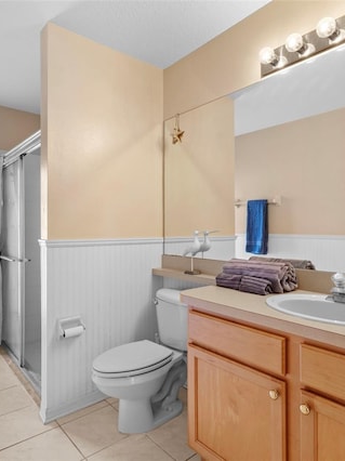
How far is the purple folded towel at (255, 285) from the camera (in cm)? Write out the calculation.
Edge pixels: (239, 283), (272, 290)
Real size ≈ 16.4 cm
Size in the image = √((272 - 239)² + (290 - 283)²) = 34 px
Focal length ≈ 320 px
Depth = focal length · real size / size in the image = 320 · 16.4 / 34 = 154.4 cm
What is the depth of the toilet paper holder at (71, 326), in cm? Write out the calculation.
Edge pixels: (57, 328), (85, 328)
Real size ≈ 17.8 cm
Size in the image = 85 - 57 = 28 px
Depth = focal length · real size / size in the image = 320 · 17.8 / 28 = 203.4 cm
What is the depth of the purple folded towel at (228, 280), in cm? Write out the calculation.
Edge pixels: (215, 278), (240, 283)
Real size ≈ 13.4 cm
Size in the image = √((240 - 215)² + (283 - 278)²) = 25 px
Depth = focal length · real size / size in the image = 320 · 13.4 / 25 = 171.5 cm
